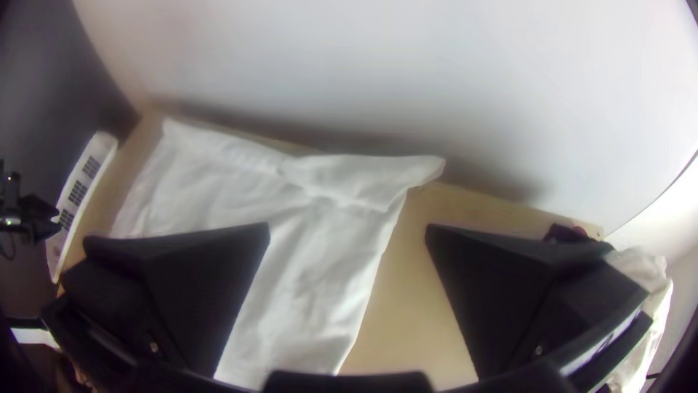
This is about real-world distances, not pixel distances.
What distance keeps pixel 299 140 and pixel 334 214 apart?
0.348 metres

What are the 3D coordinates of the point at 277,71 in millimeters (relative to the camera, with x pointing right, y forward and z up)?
(-152, 482, 199)

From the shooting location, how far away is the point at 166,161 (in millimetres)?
458

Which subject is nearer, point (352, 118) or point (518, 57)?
point (518, 57)

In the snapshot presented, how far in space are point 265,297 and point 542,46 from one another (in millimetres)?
526

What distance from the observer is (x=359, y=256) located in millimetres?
316

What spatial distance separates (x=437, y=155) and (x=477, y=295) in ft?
1.567

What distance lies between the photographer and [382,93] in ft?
1.440

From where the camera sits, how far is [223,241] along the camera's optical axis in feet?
0.227

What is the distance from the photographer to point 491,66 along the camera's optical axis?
31.0 cm

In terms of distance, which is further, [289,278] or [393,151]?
[393,151]

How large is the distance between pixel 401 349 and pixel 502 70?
41.6cm

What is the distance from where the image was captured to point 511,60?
0.942 feet

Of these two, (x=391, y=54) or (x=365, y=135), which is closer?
(x=391, y=54)

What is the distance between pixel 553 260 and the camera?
4.1cm

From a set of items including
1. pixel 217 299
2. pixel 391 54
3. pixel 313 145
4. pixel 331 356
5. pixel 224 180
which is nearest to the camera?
pixel 217 299

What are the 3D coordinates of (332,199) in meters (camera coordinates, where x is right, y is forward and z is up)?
(-0.025, 0.370, -0.048)

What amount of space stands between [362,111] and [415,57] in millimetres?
169

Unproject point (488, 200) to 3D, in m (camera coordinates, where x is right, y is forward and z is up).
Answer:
(0.223, 0.356, -0.054)

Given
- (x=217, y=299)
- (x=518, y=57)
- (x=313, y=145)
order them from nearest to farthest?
(x=217, y=299), (x=518, y=57), (x=313, y=145)

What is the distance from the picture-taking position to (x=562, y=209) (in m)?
0.468

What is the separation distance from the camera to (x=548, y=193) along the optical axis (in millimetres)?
454

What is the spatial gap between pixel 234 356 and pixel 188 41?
2.232ft
